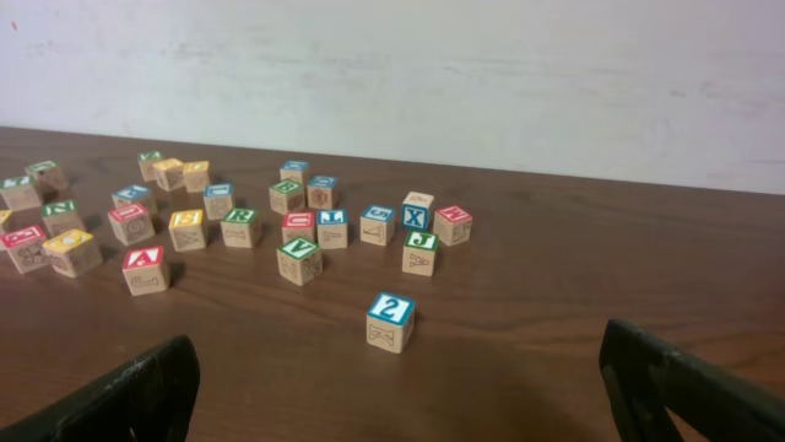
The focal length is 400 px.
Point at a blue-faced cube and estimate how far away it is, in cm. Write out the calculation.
Location: (377, 220)
Opposite edges: (377, 205), (377, 243)
Span in pixels = 243 - 205 = 38 px
True span: about 4.1 cm
Distance = focal length * true span / span in pixels = 400 * 4.1 / 38 = 43.2 cm
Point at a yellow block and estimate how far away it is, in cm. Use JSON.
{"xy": [75, 237], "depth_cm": 36.8}
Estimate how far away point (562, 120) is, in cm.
56.1
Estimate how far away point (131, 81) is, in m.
0.627
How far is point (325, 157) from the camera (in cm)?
62.6
